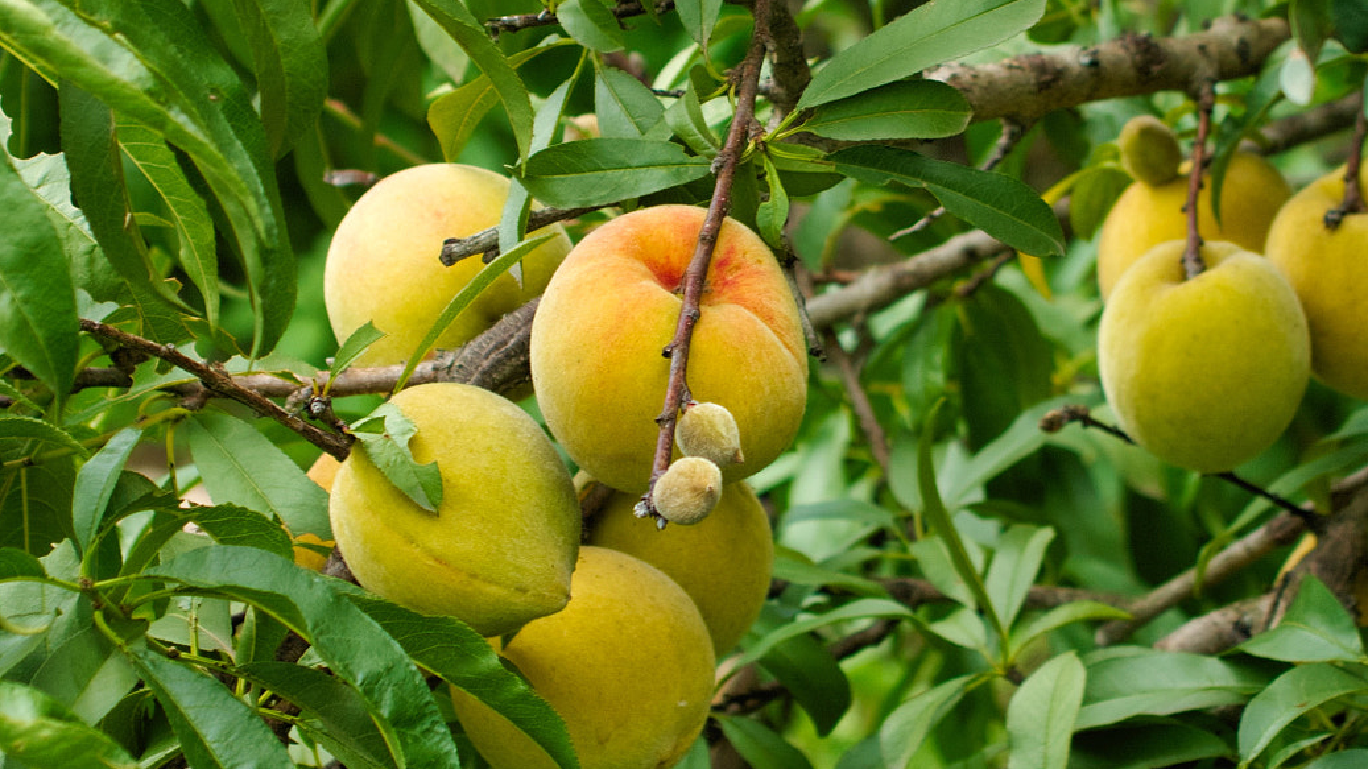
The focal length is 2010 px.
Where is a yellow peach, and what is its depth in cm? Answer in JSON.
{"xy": [636, 337], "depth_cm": 46.5}
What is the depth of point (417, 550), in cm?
45.2
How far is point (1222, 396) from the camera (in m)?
0.646
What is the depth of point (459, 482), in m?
0.458
